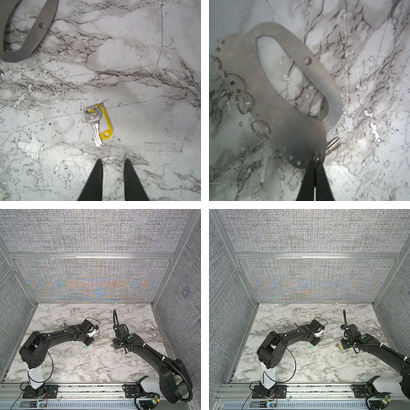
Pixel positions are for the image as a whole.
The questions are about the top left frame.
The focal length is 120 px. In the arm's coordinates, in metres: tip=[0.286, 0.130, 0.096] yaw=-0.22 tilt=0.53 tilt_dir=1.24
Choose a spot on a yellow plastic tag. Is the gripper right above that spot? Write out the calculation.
Yellow plastic tag: pixel (104, 125)
Spot straight below the gripper: (109, 137)
Offset right in the picture ~ -0.008 m
Offset up in the picture ~ 0.016 m
Picture right, in the arm's axes = (cos(yaw), sin(yaw)) = (cos(-0.22), sin(-0.22)) = (0.976, -0.218)
Picture up, in the arm's axes = (-sin(yaw), cos(yaw)) = (0.218, 0.976)
Move = offset right * picture right + offset up * picture up = -0.008 * (0.976, -0.218) + 0.016 * (0.218, 0.976) = (-0.004, 0.017) m
New position = tip + move = (0.286, 0.130) + (-0.004, 0.017) = (0.282, 0.147) m
Length of the move = sqrt((-0.004)**2 + 0.017**2) = 0.017 m
Lined up (within 0.02 m)? 0.017 < 0.02, so yes
